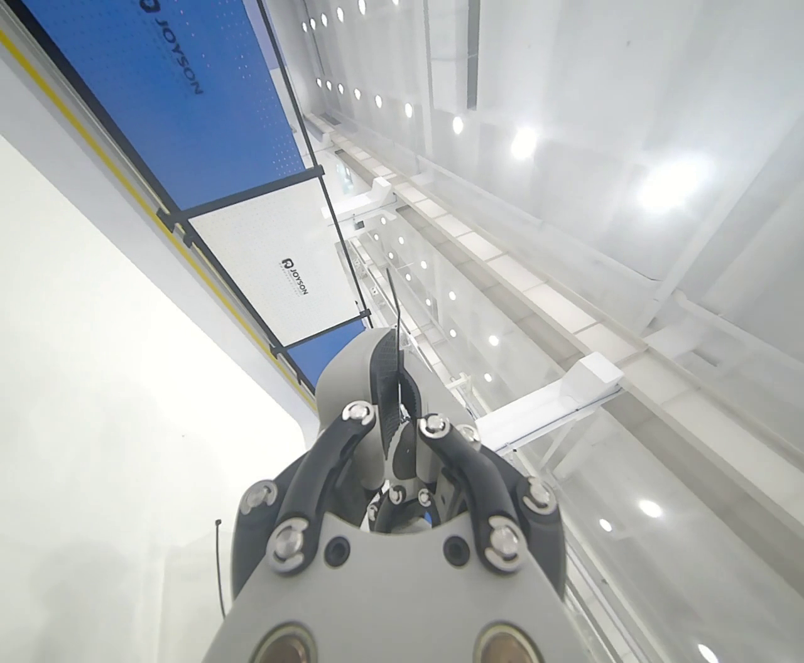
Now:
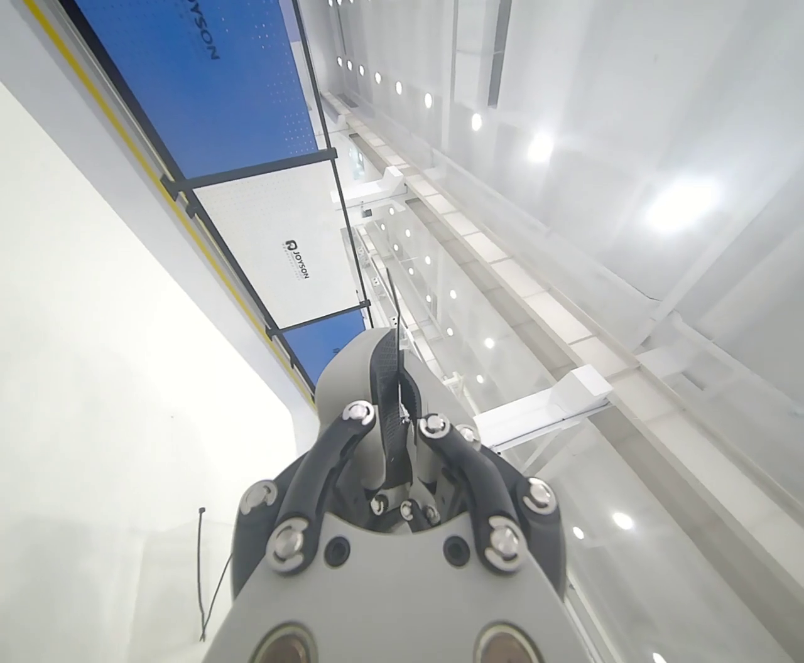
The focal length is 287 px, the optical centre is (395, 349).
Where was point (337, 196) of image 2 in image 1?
[328, 212]
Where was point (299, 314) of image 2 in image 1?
[301, 330]
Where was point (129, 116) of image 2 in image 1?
[121, 156]
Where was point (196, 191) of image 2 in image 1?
[191, 220]
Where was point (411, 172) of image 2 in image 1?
[398, 180]
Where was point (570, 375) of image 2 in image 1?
[578, 364]
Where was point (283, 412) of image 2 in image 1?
[293, 425]
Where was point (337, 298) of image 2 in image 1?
[337, 311]
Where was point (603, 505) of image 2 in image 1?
[628, 493]
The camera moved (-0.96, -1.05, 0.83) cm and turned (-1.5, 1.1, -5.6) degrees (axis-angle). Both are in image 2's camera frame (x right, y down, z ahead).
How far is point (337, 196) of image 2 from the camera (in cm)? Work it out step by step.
Same point in image 1: (328, 212)
Lens distortion: small
Corrected for the turn = (328, 212) rotated by (1.5, -1.1, 5.6) degrees = (336, 196)
Parallax in x = 336 - 337 = -1 px, too small to triangulate
Depth ≈ 214.1 cm
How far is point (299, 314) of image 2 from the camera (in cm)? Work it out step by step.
Same point in image 1: (301, 330)
Lens distortion: small
Corrected for the turn = (301, 330) rotated by (1.5, -1.1, 5.6) degrees = (297, 313)
Parallax in x = 297 - 299 = -2 px, too small to triangulate
Depth ≈ 288.9 cm
